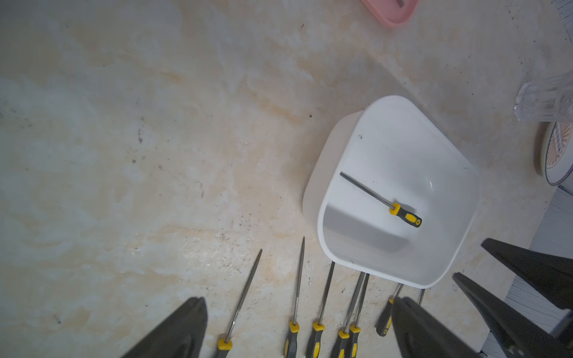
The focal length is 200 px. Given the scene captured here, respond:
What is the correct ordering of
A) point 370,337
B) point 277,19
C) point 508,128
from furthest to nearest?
1. point 508,128
2. point 370,337
3. point 277,19

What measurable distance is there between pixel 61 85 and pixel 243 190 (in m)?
0.154

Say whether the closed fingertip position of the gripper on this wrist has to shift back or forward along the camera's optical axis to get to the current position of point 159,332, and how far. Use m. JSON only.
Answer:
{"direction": "back", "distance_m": 0.025}

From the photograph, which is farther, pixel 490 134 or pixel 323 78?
pixel 490 134

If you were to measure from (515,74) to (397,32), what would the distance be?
29.1 centimetres

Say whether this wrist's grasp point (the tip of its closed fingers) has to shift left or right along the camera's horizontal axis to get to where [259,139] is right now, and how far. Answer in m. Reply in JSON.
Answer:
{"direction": "left", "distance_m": 0.033}

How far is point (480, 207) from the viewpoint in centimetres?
40.3

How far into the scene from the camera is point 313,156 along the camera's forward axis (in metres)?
0.236

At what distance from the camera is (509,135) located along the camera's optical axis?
0.388 m

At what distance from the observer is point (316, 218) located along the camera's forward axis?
18.2 cm

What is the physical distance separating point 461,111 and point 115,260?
485 mm

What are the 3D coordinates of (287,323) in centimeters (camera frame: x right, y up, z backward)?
(-0.6, -17.6, -27.6)

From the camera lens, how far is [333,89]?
0.227 metres

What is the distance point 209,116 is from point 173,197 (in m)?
0.079

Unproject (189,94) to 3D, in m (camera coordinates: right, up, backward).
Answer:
(-0.090, 0.077, -0.177)

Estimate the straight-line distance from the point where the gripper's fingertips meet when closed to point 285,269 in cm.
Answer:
16.7

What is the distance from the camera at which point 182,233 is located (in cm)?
20.0

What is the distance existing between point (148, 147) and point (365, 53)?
246mm

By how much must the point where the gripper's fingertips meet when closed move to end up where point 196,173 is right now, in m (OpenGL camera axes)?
(-0.092, 0.063, -0.098)

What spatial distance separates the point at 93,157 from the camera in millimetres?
161

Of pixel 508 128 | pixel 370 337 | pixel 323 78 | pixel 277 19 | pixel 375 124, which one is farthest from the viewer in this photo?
pixel 508 128

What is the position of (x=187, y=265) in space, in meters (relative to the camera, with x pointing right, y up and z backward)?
(-0.109, -0.076, -0.208)

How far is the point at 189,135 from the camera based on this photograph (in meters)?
0.183

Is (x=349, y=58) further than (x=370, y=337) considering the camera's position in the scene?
No

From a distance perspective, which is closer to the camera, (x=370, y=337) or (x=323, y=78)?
(x=323, y=78)

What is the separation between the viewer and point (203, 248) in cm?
21.1

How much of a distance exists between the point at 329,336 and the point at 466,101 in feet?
1.345
